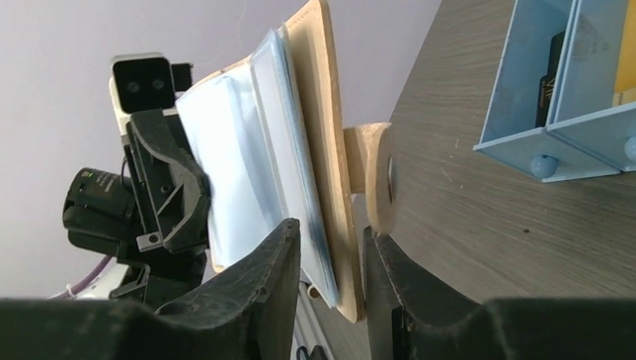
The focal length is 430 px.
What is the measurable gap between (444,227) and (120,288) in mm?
335

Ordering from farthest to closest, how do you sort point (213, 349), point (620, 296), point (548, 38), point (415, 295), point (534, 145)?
point (548, 38)
point (534, 145)
point (620, 296)
point (415, 295)
point (213, 349)

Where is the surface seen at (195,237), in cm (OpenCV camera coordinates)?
(-7.9, 3.7, 27.8)

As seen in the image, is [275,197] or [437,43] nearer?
[275,197]

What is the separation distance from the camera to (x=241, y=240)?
0.696 ft

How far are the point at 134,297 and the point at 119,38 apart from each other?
18.88 inches

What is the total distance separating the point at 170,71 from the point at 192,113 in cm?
12.7

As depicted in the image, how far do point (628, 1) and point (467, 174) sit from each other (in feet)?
0.711

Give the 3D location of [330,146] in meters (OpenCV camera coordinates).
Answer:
(0.004, -0.011, 0.142)

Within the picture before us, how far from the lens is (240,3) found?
0.727 m

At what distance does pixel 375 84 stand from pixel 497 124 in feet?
1.544

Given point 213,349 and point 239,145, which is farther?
point 239,145

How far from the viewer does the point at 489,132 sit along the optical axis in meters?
0.346

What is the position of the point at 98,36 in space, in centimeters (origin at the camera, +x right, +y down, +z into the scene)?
(-34.9, -22.9, 69.4)

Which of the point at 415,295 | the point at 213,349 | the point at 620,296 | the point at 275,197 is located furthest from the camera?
the point at 620,296

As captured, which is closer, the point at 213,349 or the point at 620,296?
the point at 213,349

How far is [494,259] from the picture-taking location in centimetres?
38.0

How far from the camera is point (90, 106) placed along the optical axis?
27.98 inches

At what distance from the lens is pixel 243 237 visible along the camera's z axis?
21.1cm

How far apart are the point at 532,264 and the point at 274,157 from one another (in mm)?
262

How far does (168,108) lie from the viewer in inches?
13.60

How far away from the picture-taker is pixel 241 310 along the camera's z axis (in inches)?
2.77

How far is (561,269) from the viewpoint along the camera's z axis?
1.022ft
